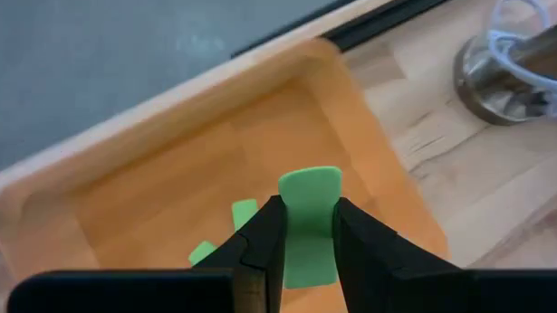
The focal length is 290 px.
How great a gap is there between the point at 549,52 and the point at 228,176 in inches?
10.95

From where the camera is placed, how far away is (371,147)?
10.62 inches

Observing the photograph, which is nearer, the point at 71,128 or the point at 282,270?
the point at 282,270

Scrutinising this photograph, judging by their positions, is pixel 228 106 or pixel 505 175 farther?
pixel 505 175

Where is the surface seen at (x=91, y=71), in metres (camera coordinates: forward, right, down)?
(0.268, -0.172, -0.079)

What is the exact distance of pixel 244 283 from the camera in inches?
1.70

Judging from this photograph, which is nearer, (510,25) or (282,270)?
(282,270)

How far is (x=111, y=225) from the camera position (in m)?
0.254

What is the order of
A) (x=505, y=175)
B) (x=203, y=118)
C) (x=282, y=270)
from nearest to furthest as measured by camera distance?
(x=282, y=270)
(x=203, y=118)
(x=505, y=175)

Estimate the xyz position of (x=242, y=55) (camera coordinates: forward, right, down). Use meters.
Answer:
(0.274, -0.034, -0.094)

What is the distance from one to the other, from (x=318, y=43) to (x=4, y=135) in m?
0.281

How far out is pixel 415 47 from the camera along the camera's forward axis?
0.290 metres

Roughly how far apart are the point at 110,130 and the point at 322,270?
177 mm

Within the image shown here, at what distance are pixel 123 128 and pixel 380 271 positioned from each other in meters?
0.202

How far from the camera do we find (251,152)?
266 millimetres

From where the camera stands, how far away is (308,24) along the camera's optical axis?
0.919 ft

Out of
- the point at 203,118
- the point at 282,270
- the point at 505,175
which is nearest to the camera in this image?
the point at 282,270

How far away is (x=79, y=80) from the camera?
0.266 meters

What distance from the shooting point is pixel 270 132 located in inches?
10.59

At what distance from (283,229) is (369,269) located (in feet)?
0.086

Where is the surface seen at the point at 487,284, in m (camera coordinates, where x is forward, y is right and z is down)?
(0.035, 0.025, 0.016)

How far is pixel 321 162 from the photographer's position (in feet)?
0.882

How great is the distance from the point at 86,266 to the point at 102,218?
1.60 inches
